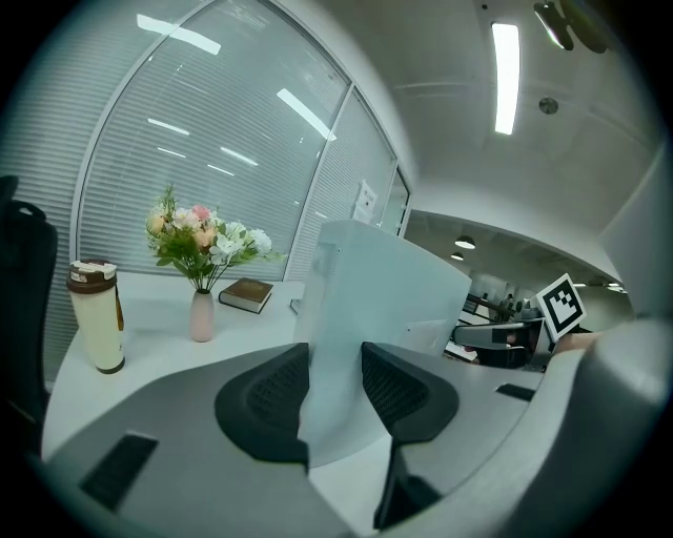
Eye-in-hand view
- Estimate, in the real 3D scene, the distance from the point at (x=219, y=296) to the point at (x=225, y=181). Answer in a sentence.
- The Euclidean distance from the point at (x=219, y=296) to the point at (x=225, y=181) measures 20.4 inches.
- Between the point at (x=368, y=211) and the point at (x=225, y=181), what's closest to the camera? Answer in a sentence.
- Of the point at (x=368, y=211) and the point at (x=225, y=181), the camera is closer to the point at (x=225, y=181).
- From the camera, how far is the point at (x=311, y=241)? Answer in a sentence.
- In this image, the depth of the point at (x=311, y=241) is roughly 45.0 inches.
